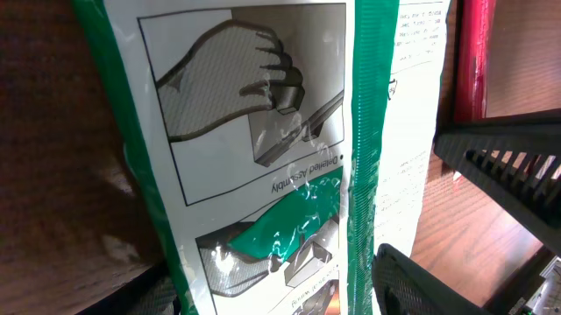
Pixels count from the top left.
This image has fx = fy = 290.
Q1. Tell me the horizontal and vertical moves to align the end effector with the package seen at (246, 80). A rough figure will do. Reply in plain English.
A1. Translate 1 cm to the left and 6 cm up.

